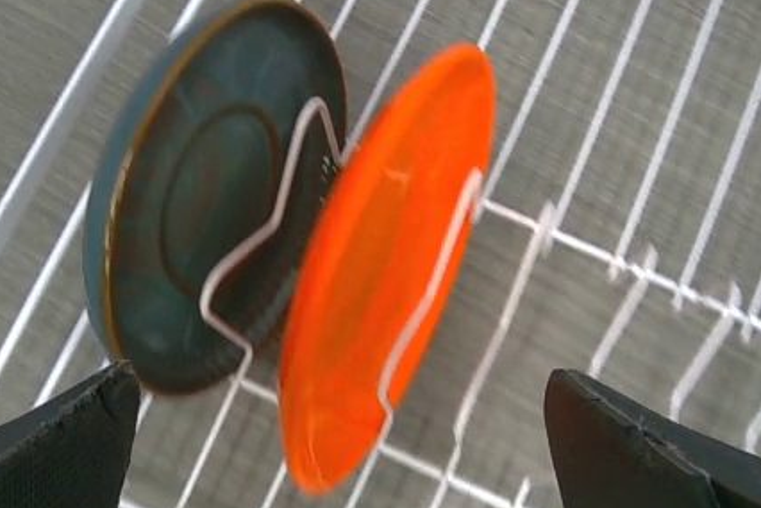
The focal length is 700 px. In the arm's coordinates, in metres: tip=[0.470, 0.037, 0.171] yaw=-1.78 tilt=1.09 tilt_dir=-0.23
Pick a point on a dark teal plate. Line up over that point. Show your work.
Dark teal plate: at (186, 183)
Spot straight below the gripper: (341, 406)
Offset right in the picture ≈ -0.048 m
Offset up in the picture ≈ 0.066 m
Picture right, in the arm's axes = (cos(yaw), sin(yaw)) = (cos(-1.78), sin(-1.78)) = (-0.208, -0.978)
Picture up, in the arm's axes = (-sin(yaw), cos(yaw)) = (0.978, -0.208)
Move = offset right * picture right + offset up * picture up = -0.048 * (-0.208, -0.978) + 0.066 * (0.978, -0.208) = (0.075, 0.033) m
New position = tip + move = (0.470, 0.037) + (0.075, 0.033) = (0.545, 0.070) m
Distance to move = sqrt(0.075^2 + 0.033^2) = 0.082 m
Lined up to begin with (within 0.02 m)? 0.082 >= 0.02, so no
